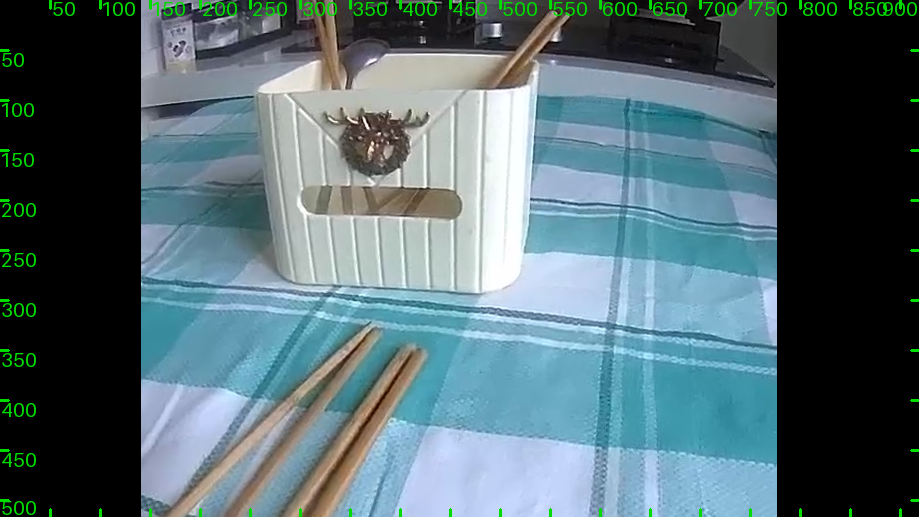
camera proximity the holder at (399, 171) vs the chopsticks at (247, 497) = The chopsticks.
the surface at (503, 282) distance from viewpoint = 36.7 cm.
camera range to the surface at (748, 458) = 23.9 cm.
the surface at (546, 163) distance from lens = 57.1 cm.
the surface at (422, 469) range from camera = 24.3 cm.
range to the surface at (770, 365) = 29.9 cm.
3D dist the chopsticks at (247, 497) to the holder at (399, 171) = 18.7 cm.
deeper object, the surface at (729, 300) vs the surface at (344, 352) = The surface at (729, 300).
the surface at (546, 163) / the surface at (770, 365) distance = 32.1 cm.
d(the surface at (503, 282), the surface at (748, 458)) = 17.9 cm.
